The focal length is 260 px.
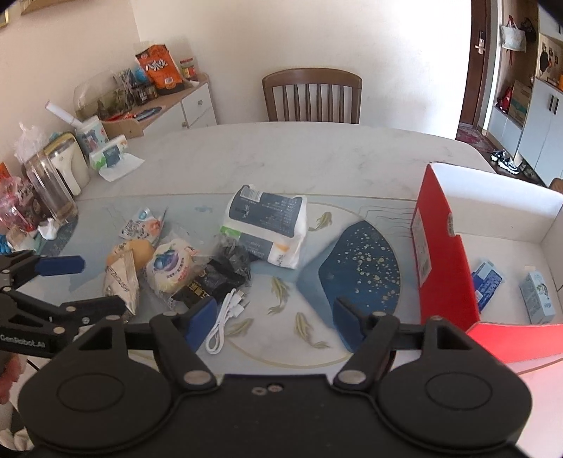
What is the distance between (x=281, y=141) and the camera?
21.46 inches

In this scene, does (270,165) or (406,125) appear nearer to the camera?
(270,165)

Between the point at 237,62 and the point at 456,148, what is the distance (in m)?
1.02

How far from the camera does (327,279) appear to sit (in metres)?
0.30

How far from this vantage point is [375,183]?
1.363 feet

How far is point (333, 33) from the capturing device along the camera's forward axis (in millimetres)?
854

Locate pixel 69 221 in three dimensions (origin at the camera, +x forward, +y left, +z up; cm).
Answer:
(45.1, 46.2, 4.4)

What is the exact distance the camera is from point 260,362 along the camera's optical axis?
242mm

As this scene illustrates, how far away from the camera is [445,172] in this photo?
0.26m

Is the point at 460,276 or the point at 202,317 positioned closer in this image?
the point at 202,317

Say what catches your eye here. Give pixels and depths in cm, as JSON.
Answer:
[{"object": "red box", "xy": [443, 253], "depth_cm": 21.3}]

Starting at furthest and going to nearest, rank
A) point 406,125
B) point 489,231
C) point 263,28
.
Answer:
1. point 406,125
2. point 263,28
3. point 489,231

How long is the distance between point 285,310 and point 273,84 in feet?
3.54

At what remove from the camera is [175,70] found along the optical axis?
0.89m

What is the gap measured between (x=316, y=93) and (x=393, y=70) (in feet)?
1.28

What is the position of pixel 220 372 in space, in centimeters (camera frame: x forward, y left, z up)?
(23.8, 5.6, -13.2)

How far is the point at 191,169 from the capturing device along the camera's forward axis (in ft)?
1.67

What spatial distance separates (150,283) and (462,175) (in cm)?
40.6
